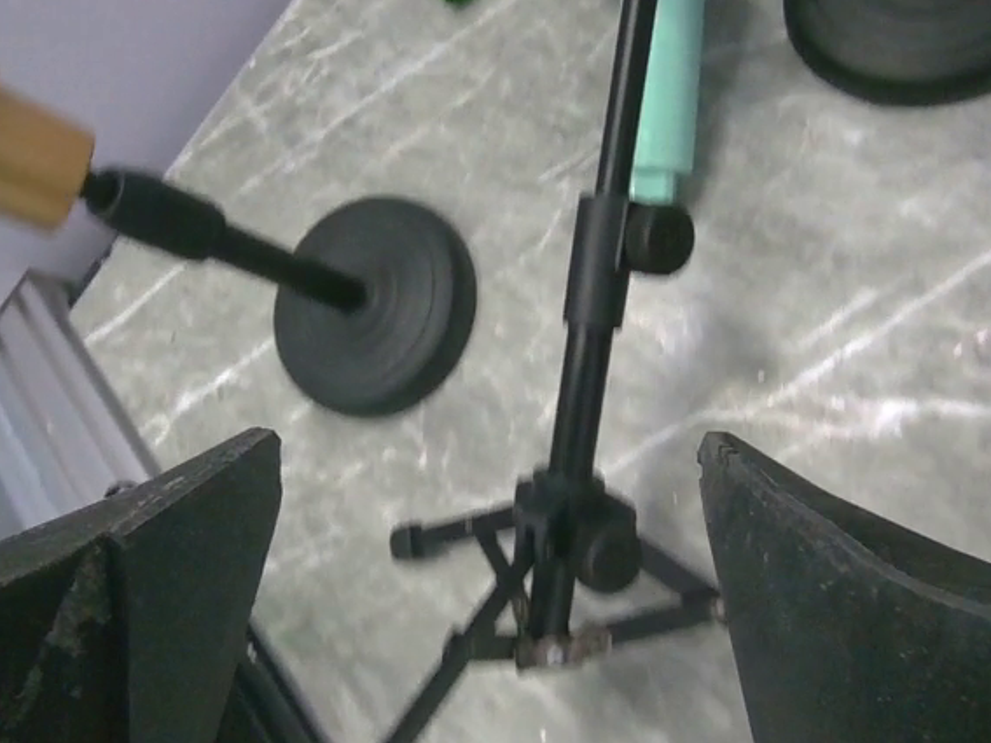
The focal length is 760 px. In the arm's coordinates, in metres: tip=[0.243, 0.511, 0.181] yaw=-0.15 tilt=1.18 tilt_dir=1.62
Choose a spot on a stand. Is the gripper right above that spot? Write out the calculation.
Stand: at (575, 542)
Where the gripper would land: (691, 500)
Error right in the image ≈ -0.016 m
Error up in the image ≈ -0.017 m
Image right, in the arm's axes = (cos(yaw), sin(yaw)) = (cos(-0.15), sin(-0.15)) = (0.989, -0.149)
Image up, in the arm's axes = (-sin(yaw), cos(yaw)) = (0.149, 0.989)
Move = error right * image right + error up * image up = -0.016 * (0.989, -0.149) + (-0.017) * (0.149, 0.989) = (-0.018, -0.014) m
Target = tip + move = (0.243, 0.511) + (-0.018, -0.014) = (0.225, 0.497) m
Length of the move = sqrt((-0.018)^2 + (-0.014)^2) = 0.023 m
Lined up (within 0.02 m)? 0.023 >= 0.02, so no
